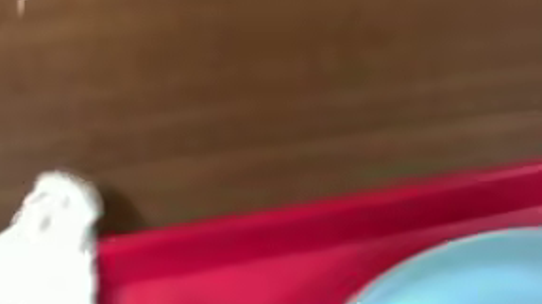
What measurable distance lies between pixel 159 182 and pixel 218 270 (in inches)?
1.52

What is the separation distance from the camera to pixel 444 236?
23.2 centimetres

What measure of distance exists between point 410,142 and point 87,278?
0.433 feet

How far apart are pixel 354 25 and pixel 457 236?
0.093 metres

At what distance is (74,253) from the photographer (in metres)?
0.185

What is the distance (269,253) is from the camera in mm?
216

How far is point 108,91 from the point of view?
0.758ft

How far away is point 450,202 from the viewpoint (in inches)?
8.94

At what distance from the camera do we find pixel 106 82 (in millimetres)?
232

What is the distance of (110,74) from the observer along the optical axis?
234 mm

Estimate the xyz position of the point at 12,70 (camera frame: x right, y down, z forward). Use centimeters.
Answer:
(-10.1, -3.2, 22.7)

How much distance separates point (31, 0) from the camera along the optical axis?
0.239m

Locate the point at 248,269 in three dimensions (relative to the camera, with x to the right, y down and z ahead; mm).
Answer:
(-9, 41, 216)

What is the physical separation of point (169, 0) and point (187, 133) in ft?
0.194

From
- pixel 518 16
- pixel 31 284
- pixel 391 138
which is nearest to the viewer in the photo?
pixel 31 284

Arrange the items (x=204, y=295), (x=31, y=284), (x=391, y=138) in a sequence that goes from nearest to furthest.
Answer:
(x=31, y=284) < (x=204, y=295) < (x=391, y=138)

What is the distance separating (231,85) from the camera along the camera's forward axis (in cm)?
24.1

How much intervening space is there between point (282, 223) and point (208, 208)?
29mm

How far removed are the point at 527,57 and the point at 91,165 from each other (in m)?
0.181

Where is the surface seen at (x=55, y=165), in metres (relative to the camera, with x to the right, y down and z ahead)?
(-0.079, 0.005, 0.217)

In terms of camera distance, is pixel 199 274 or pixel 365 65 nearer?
pixel 199 274

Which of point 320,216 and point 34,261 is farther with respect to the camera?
point 320,216

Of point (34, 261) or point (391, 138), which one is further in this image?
point (391, 138)
